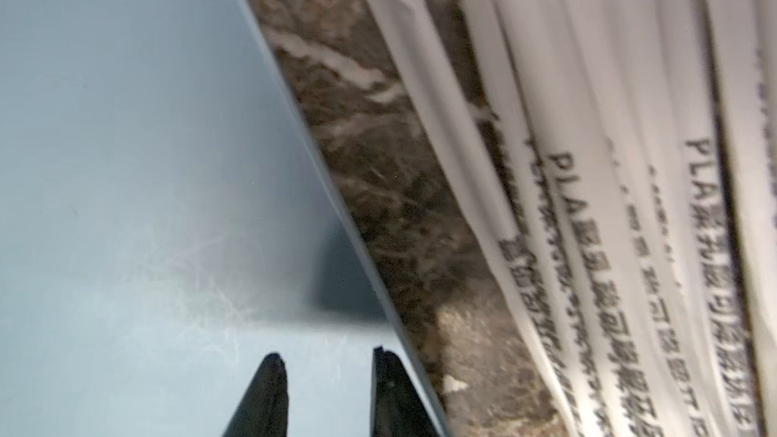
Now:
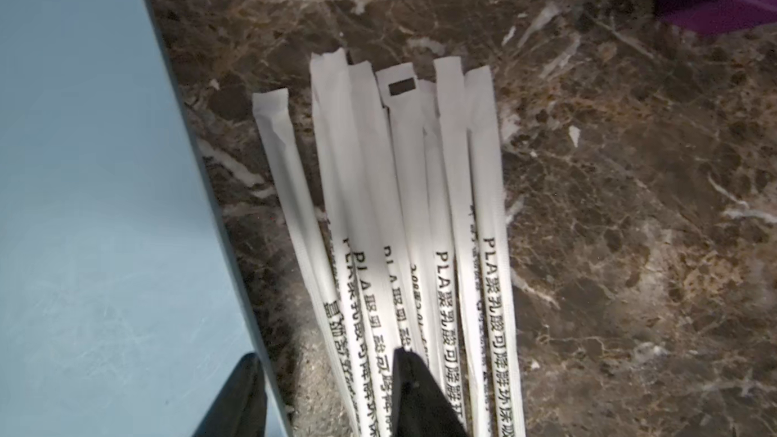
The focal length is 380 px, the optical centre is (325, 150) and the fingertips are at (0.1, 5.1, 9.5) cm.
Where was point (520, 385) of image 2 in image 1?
out of view
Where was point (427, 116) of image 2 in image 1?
out of view
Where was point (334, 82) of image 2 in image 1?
out of view
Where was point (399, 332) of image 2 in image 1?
[640, 273]
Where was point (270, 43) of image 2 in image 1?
out of view
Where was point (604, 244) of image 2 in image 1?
out of view
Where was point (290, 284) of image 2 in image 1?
[441, 219]
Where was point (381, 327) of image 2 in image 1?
[609, 268]
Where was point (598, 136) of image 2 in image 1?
out of view
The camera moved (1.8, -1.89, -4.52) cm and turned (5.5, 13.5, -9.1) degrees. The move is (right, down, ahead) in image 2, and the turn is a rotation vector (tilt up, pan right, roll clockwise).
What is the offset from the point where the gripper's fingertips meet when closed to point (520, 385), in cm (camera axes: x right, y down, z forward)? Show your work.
In image 1: out of view, so can't triangulate
Depth ~ 16.8 cm
Right of the camera ~ 8.7 cm
Down from the camera ~ 9.7 cm
Offset = (right, down, depth) - fingertips = (8.7, 9.7, 16.8) - (0.1, 5.1, 9.5) = (8.6, 4.6, 7.3) cm
Between the fingers? no
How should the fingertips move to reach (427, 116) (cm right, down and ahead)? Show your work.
In image 1: out of view, so can't triangulate
Depth ~ 15.0 cm
Right of the camera = (x - centre x) * depth / focal length = (427 - 325) * 15.0 / 380 = 4.0 cm
Down from the camera = (y - centre y) * depth / focal length = (116 - 150) * 15.0 / 380 = -1.3 cm
Offset = (right, down, depth) - fingertips = (4.0, -1.3, 15.0) - (0.1, 5.1, 9.5) = (3.9, -6.4, 5.5) cm
Between the fingers? no
